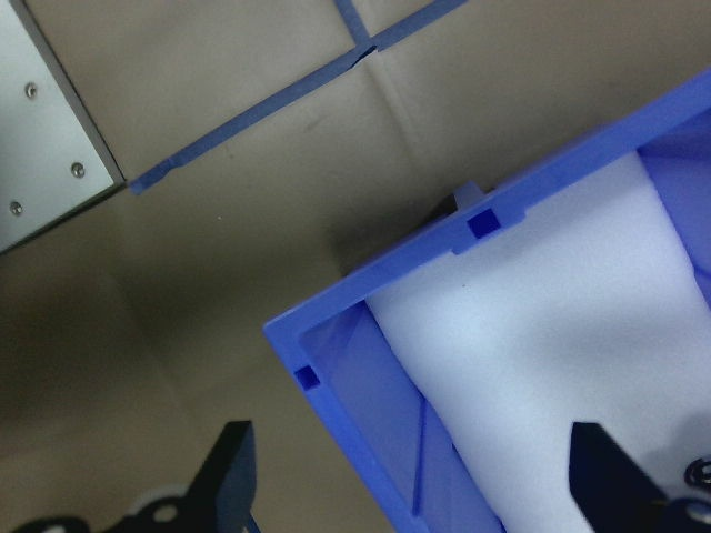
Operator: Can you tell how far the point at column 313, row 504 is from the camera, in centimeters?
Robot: Its depth is about 38.7 cm.
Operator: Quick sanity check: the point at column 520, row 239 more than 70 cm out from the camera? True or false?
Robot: false
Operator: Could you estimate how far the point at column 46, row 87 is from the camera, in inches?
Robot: 13.3 in, roughly.
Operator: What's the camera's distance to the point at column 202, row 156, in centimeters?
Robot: I'd say 34.6 cm.
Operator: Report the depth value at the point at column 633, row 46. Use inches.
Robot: That's 11.5 in.
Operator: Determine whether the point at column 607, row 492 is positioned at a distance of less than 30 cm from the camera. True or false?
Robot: true
